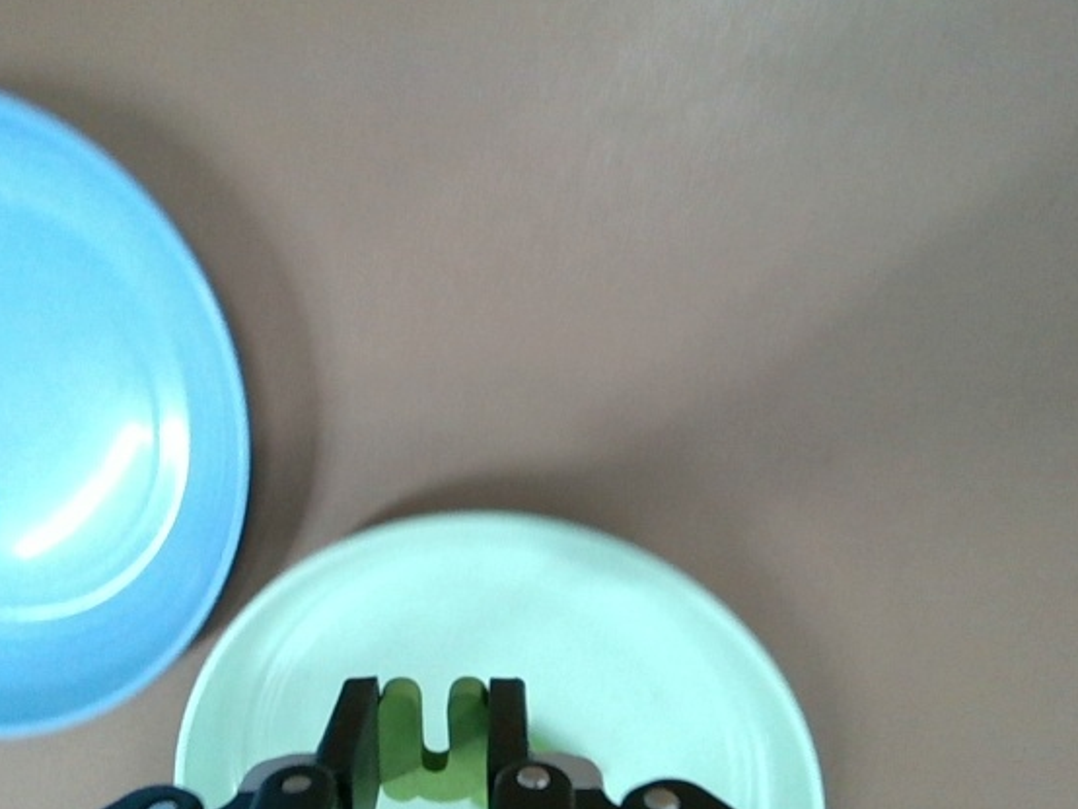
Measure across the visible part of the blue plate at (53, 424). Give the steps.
Actual size ≈ 18.9 cm
Edges: (52, 119), (52, 728)
Apparent size = 728 - 119 = 609 px
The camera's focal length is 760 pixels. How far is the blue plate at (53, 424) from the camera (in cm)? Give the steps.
Depth = focal length * actual size / apparent size = 760 * 18.9 / 609 = 23.6 cm
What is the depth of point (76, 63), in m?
0.228
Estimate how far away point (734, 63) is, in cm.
21.0
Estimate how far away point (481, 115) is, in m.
0.219
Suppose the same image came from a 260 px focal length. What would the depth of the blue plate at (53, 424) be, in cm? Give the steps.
Depth = focal length * actual size / apparent size = 260 * 18.9 / 609 = 8.1 cm
